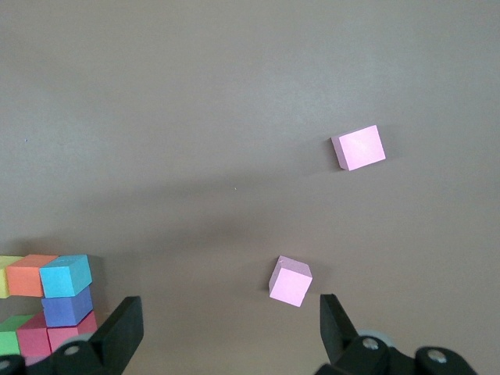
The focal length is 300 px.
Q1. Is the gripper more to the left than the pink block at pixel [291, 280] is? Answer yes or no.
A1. Yes

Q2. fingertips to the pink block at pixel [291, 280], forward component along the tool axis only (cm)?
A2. 35.7

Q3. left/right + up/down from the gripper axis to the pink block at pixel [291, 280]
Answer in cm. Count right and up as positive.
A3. 8.4, -14.6

